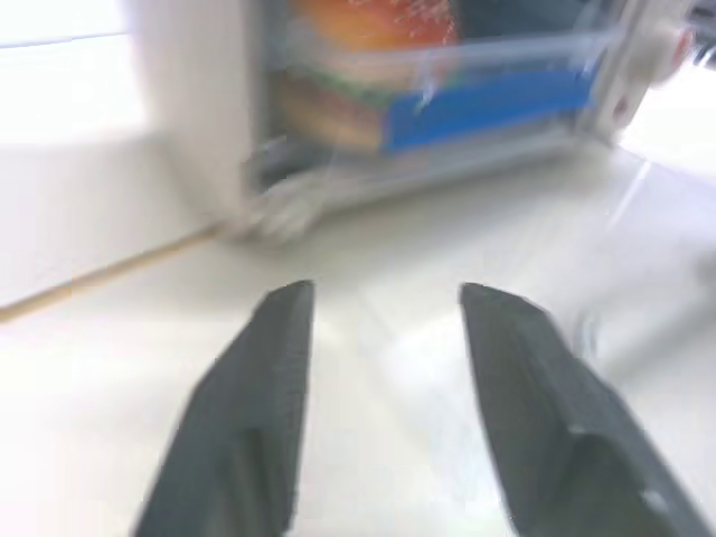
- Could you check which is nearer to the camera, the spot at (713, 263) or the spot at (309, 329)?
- the spot at (309, 329)
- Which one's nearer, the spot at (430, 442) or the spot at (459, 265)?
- the spot at (430, 442)
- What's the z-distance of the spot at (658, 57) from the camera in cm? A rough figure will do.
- 27cm
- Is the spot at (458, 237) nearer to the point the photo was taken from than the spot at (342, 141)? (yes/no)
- no
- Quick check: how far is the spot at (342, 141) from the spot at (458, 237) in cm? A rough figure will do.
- 9cm
